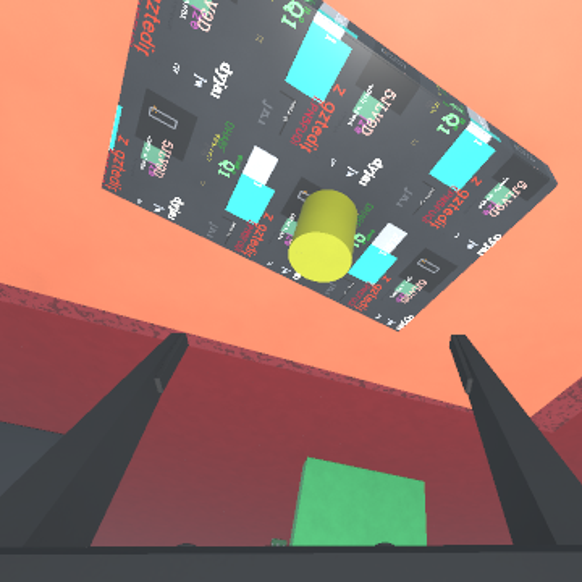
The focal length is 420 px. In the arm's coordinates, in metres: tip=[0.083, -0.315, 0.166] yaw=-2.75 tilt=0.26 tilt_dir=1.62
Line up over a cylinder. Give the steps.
Cylinder: pixel (324, 236)
Spot straight below the gripper: (349, 176)
Offset right in the image ≈ -0.010 m
Offset up in the image ≈ -0.012 m
Image right, in the arm's axes = (cos(yaw), sin(yaw)) = (cos(-2.75), sin(-2.75)) = (-0.924, -0.382)
Image up, in the arm's axes = (-sin(yaw), cos(yaw)) = (0.382, -0.924)
Move = offset right × image right + offset up × image up = -0.010 × (-0.924, -0.382) + (-0.012) × (0.382, -0.924) = (0.005, 0.015) m
Goal = tip + move = (0.083, -0.315) + (0.005, 0.015) = (0.088, -0.300) m
Length of the move = √(0.005² + 0.015²) = 0.016 m
Lined up before moving (within 0.02 m)? 0.016 < 0.02, so yes
